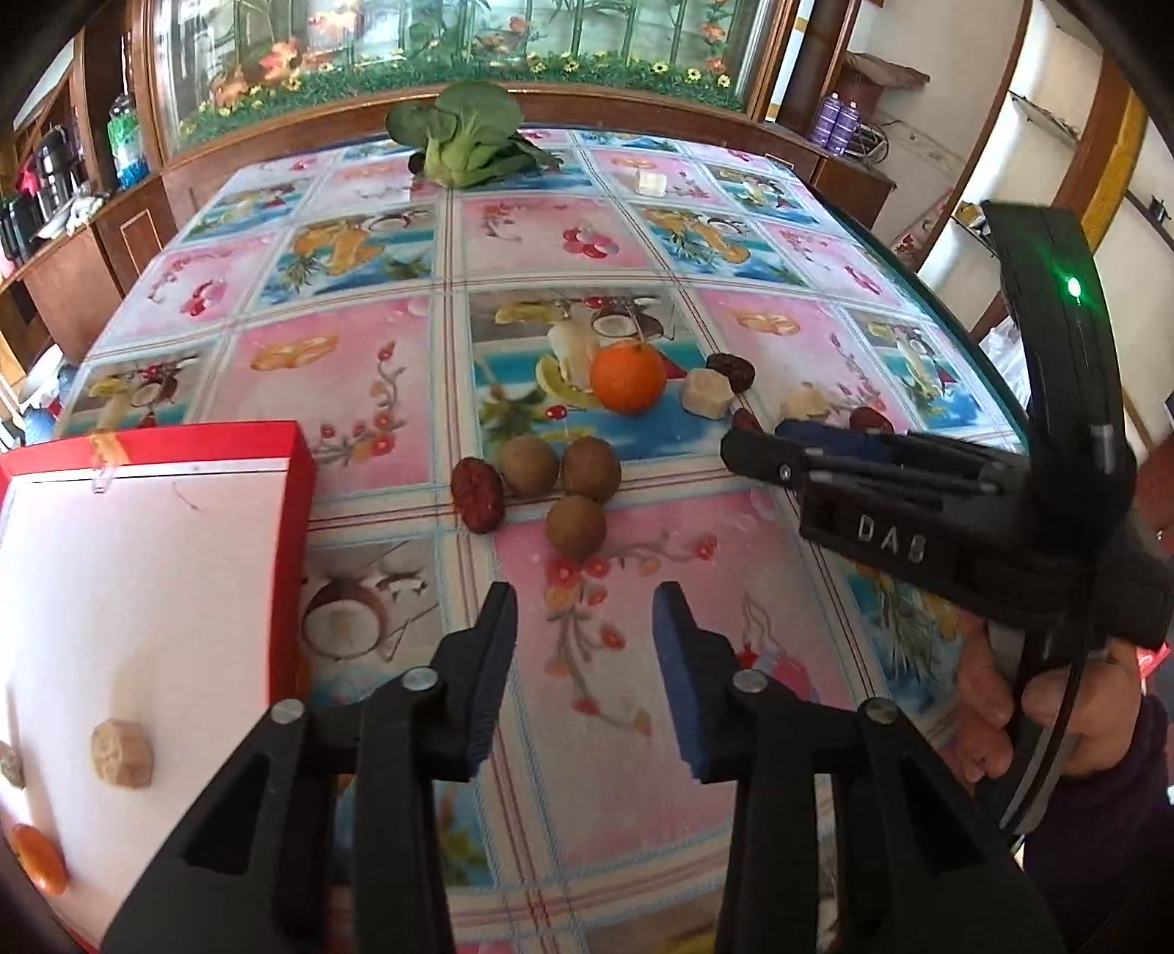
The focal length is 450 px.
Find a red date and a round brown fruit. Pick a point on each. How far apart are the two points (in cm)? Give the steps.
Red date: pixel (478, 494), depth ≈ 15.6 cm
Round brown fruit: pixel (588, 461), depth ≈ 16.2 cm
Difference across the image ≈ 4.0 cm
Depth difference = 16.2 - 15.6 = 0.6 cm
Total distance = √(difference across the image² + depth difference²) = √(4.0² + 0.6²) = 4.0 cm
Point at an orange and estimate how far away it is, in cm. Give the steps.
Position in the image: (629, 379)
Opposite edges: (590, 377), (666, 377)
Size in pixels = 666 - 590 = 76 px
True size ≈ 3.3 cm
Distance = focal length × true size / size in pixels = 450 × 3.3 / 76 = 19.5 cm
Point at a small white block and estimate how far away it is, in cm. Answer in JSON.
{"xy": [706, 395], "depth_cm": 20.1}
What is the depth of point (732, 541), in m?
0.176
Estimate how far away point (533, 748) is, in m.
0.125
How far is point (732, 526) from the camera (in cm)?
17.9
